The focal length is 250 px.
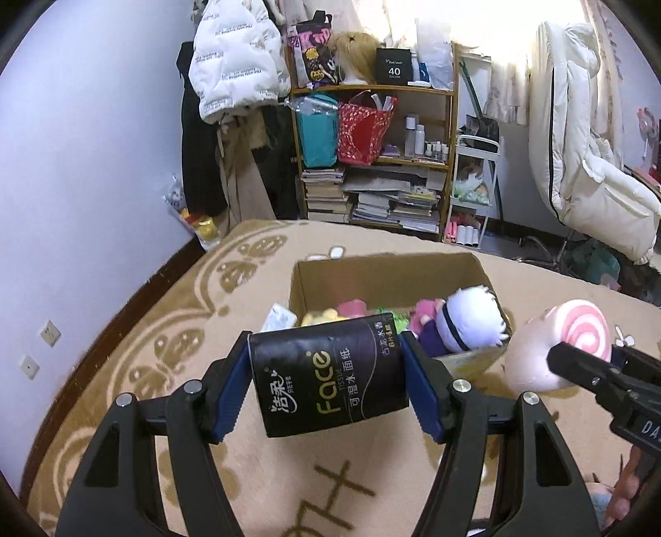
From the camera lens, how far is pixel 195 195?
39.39 inches

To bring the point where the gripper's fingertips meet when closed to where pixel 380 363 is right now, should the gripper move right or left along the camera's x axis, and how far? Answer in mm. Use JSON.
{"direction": "right", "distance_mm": 22}

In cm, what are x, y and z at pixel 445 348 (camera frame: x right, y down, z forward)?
(12.6, 8.4, 24.1)

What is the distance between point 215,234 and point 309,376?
4.013 ft

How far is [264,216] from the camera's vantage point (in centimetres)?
120.0

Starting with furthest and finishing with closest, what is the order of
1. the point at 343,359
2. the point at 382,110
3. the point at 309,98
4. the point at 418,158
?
the point at 418,158
the point at 309,98
the point at 382,110
the point at 343,359

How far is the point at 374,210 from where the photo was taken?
116.7 cm

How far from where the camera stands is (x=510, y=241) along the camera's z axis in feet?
3.857

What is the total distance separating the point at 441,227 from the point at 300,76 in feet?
3.021

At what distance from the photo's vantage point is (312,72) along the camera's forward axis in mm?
809

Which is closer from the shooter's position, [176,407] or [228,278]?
[176,407]

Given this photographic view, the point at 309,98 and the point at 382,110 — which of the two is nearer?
the point at 382,110

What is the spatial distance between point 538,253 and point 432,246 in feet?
3.511

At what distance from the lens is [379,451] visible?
236mm

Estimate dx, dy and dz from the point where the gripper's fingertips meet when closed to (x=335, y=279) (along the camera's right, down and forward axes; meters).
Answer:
(0.011, -0.022, 0.205)

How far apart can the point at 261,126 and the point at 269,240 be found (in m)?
0.734

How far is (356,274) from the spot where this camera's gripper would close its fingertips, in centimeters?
20.6

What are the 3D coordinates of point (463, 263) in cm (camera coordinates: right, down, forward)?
(18.9, -0.9, 31.7)

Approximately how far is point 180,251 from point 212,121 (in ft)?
2.448

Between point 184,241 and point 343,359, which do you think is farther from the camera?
point 184,241

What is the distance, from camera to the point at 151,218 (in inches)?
39.11

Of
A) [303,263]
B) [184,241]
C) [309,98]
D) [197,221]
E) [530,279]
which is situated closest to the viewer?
[303,263]

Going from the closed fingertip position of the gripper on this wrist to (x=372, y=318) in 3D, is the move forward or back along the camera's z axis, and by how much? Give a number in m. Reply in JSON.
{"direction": "back", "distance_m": 0.025}

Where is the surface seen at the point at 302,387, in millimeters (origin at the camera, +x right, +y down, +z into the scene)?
(-9, 46, 91)

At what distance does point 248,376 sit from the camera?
0.098 metres

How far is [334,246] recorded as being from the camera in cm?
53.4

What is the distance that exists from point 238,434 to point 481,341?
29.8 centimetres
